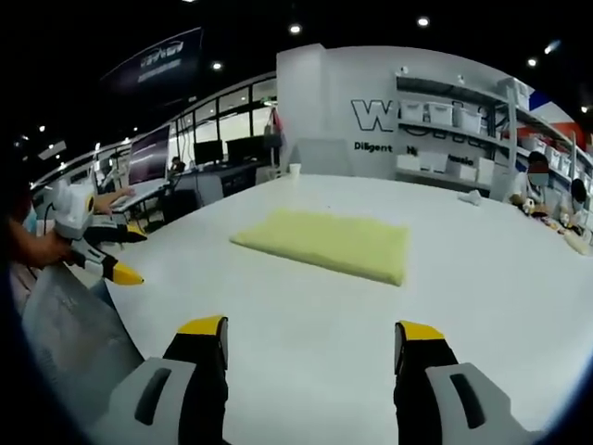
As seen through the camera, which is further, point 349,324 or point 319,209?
point 319,209

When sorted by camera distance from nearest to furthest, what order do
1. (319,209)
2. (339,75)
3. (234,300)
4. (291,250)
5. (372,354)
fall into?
(372,354) → (234,300) → (291,250) → (319,209) → (339,75)

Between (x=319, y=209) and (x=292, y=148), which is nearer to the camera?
(x=319, y=209)

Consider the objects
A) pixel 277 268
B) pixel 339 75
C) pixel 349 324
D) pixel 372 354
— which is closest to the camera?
pixel 372 354

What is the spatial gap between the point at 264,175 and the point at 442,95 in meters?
2.718

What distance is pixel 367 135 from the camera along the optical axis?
2376mm

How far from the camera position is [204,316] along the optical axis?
0.229m

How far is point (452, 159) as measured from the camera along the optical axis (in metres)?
1.976

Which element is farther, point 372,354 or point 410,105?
point 410,105

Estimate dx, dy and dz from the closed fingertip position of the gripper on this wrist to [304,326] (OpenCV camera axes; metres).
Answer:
(-0.016, 0.060, 0.092)

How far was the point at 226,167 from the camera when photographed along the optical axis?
2.214m

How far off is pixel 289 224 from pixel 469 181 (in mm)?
2170

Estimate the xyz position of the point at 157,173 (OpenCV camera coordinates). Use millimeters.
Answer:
(-598, -231, 583)

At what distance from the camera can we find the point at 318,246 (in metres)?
0.385

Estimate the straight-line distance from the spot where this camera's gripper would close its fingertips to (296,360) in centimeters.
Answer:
9.8

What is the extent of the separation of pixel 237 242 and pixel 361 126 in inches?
102.22

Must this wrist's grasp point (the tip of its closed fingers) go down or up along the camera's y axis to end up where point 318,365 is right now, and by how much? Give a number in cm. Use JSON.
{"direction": "down", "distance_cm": 8.4}

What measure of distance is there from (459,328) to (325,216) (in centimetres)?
42.6

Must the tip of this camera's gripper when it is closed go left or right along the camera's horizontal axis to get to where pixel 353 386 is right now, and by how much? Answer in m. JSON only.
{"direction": "right", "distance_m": 0.033}

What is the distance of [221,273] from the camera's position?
1.048ft

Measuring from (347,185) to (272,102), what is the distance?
129.18 inches

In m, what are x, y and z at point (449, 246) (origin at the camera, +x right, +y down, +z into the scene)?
(0.322, 0.032, 0.362)

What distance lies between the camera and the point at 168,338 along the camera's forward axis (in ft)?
0.601

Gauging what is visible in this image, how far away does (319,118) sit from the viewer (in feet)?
7.775

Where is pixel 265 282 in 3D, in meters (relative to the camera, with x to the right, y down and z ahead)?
(-0.067, 0.080, 0.300)

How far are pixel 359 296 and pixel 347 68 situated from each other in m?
3.049

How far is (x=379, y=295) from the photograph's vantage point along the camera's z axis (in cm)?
26.0
